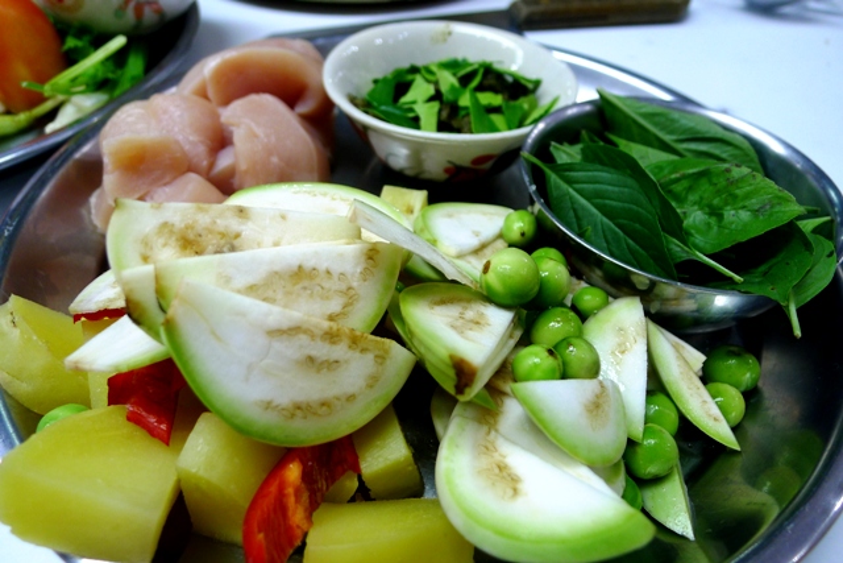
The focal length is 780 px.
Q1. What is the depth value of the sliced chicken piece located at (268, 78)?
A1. 28cm.

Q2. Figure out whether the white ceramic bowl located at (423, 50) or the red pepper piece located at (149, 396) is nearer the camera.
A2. The red pepper piece is the nearer one.

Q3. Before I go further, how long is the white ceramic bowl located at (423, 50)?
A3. I make the white ceramic bowl located at (423, 50) about 9cm.

